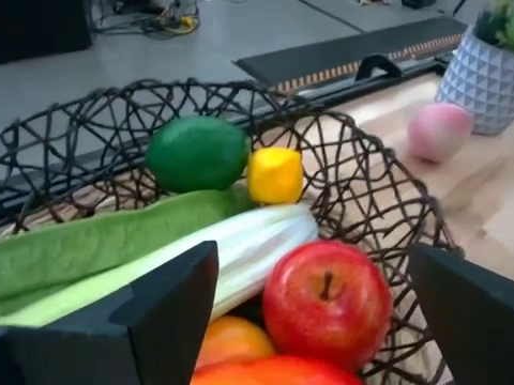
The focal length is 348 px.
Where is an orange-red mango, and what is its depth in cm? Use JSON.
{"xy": [230, 342], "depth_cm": 20.4}
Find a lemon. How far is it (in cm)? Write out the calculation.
Position in the image: (275, 174)
Endpoints: (275, 146), (275, 204)
Size in pixels = 204 - 146 = 58 px
Real size ≈ 4.6 cm
Distance = focal length · real size / size in pixels = 348 · 4.6 / 58 = 27.6 cm
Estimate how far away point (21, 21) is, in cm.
195.2
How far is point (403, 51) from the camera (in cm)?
292.4
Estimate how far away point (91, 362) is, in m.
0.05
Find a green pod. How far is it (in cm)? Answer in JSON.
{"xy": [67, 257], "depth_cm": 18.1}
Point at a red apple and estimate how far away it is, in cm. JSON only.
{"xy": [327, 304], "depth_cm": 20.0}
